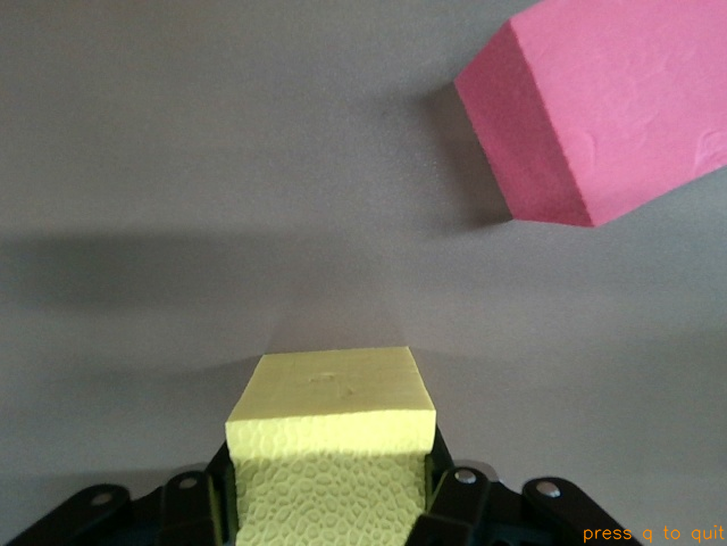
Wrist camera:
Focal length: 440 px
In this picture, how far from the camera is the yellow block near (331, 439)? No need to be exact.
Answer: 124mm
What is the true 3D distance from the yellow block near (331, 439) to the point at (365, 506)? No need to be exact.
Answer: 23mm
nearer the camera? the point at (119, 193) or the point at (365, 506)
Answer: the point at (365, 506)
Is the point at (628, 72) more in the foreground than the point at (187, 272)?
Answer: yes
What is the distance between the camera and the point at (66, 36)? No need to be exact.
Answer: 159mm
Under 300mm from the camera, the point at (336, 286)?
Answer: yes
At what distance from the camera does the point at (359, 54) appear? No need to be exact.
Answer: 163mm
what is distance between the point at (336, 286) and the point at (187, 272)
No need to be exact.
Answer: 60mm
